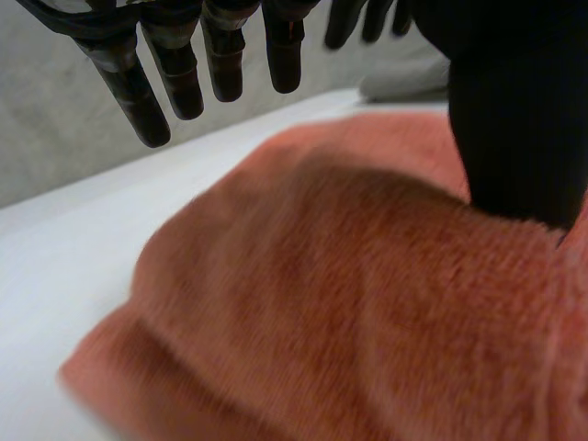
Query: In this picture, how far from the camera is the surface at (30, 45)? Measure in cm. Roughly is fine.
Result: That's 50 cm.
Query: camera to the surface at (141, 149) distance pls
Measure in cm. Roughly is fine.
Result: Around 62 cm.
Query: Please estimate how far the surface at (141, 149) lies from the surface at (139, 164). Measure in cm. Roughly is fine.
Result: 6 cm
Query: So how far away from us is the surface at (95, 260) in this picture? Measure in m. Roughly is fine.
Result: It's roughly 0.28 m from the lens.
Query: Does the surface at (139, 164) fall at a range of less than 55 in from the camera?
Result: Yes
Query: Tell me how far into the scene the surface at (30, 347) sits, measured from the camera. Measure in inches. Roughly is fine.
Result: 8 in.
